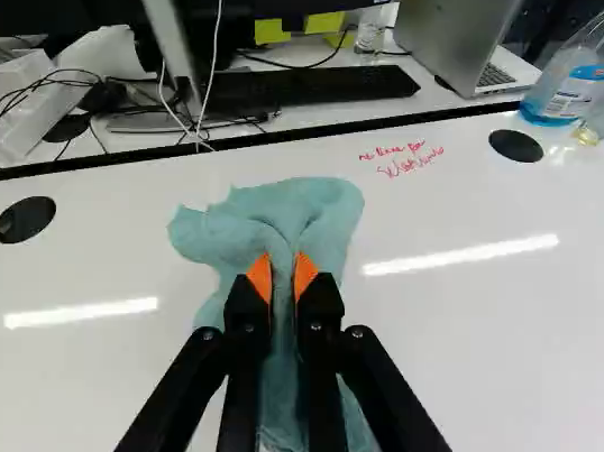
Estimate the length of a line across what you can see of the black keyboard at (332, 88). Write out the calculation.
True size ≈ 42.6 cm
Edge pixels: (210, 94), (418, 85)
Apparent size = √((418 − 210)² + (94 − 85)²) = 208 px
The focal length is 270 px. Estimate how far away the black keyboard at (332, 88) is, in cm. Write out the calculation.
Depth = focal length × true size / apparent size = 270 × 42.6 / 208 = 55.3 cm
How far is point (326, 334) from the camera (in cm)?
12.3
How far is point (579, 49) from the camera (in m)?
0.42
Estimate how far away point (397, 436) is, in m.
0.09
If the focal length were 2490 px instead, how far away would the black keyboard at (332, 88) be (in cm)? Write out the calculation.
Depth = focal length × true size / apparent size = 2490 × 42.6 / 208 = 510.0 cm
